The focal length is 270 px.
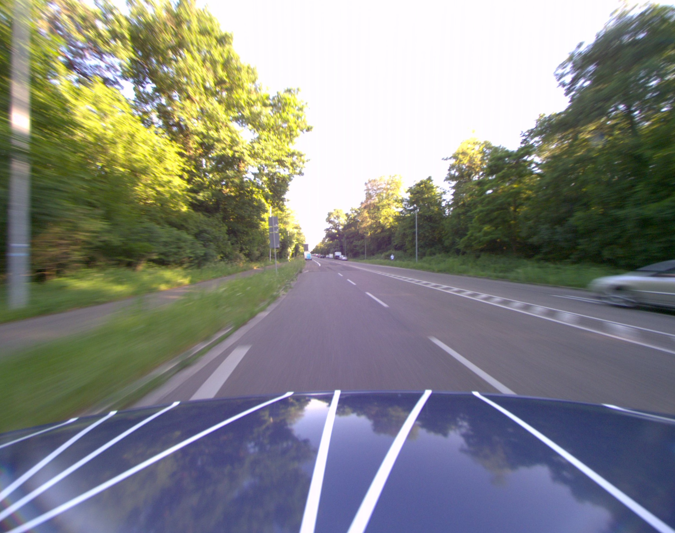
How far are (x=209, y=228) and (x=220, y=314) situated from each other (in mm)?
14014

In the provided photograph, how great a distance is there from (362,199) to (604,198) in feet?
186

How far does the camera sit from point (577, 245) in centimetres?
2048

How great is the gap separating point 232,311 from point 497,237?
28.9 m

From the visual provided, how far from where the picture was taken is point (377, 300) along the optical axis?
363 inches

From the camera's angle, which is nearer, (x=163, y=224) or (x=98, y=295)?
(x=98, y=295)

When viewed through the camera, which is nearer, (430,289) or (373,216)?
(430,289)

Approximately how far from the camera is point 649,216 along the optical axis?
41.9 feet

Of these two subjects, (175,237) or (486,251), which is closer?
(175,237)

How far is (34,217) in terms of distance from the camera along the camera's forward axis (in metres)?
6.32

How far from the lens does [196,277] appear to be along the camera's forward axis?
14629mm

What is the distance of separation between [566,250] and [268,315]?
970 inches

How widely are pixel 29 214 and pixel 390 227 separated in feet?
236

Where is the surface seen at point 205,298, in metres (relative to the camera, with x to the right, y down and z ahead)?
(-3.65, 0.89, 7.48)

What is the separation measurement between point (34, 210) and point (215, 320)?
5.25 m

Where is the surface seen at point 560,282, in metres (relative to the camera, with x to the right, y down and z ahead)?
(11.46, 0.81, 13.82)

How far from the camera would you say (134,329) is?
4.61 metres

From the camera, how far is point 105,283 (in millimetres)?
9481

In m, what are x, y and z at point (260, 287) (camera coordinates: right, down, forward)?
(-2.65, 0.71, 9.21)

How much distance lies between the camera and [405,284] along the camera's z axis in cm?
1351

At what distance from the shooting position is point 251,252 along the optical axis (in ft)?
96.9

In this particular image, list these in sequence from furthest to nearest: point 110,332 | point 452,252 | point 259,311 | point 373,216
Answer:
point 373,216
point 452,252
point 259,311
point 110,332

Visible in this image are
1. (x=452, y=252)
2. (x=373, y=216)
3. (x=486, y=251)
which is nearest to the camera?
(x=486, y=251)
